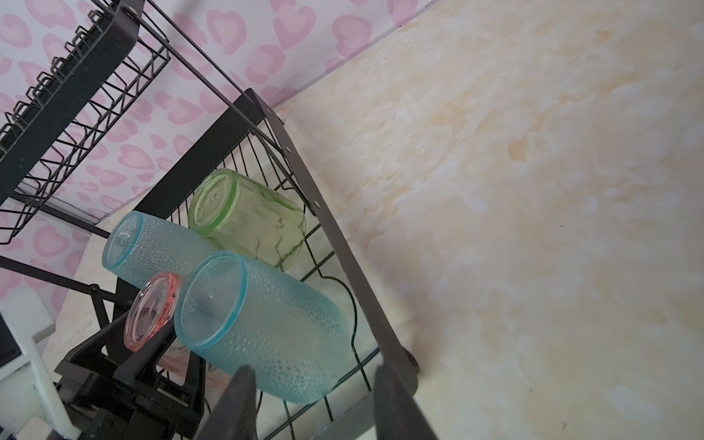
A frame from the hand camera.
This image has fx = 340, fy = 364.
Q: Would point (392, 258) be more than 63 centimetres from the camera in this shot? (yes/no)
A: no
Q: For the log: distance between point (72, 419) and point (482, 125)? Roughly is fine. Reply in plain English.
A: I'd say 38 centimetres.
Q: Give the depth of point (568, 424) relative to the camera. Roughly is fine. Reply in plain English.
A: It's roughly 22 centimetres from the lens.
